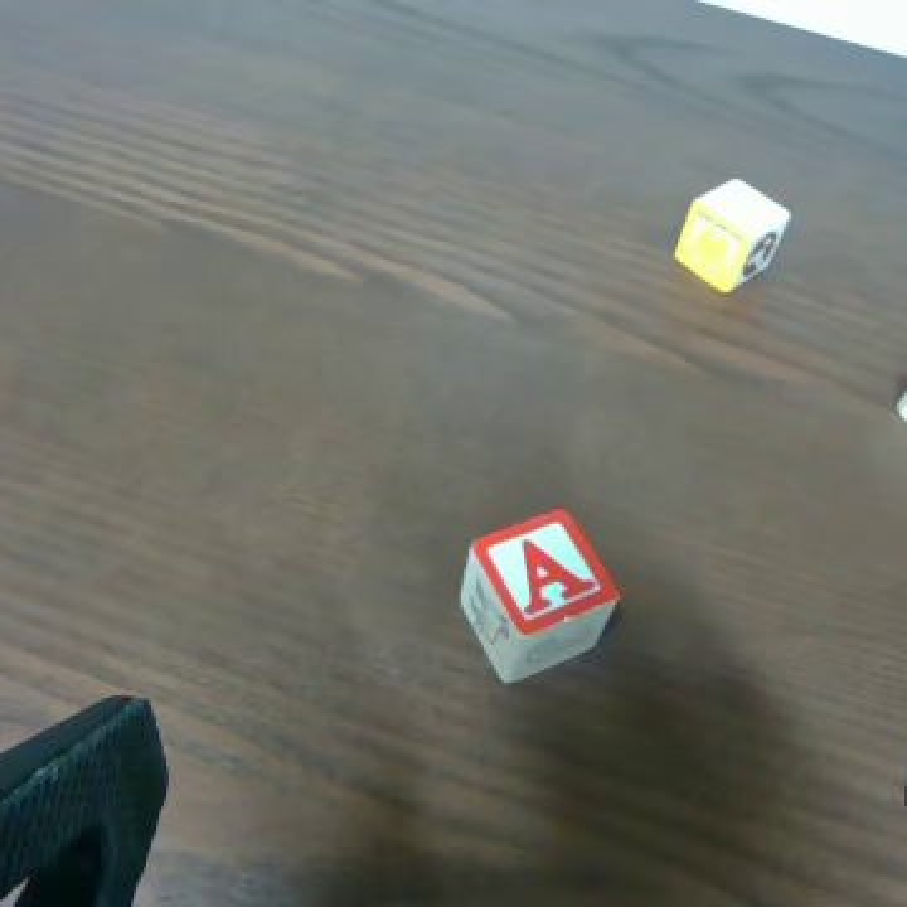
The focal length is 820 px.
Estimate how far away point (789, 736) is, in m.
0.226
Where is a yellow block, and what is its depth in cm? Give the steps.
Location: (711, 250)
Edges: (682, 226), (739, 268)
Span in pixels = sqrt((739 - 682)**2 + (268 - 226)**2) = 71 px
Actual span ~ 2.9 cm
Distance = focal length * actual span / span in pixels = 820 * 2.9 / 71 = 33.5 cm
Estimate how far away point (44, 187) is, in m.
0.313
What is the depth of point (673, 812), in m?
0.208
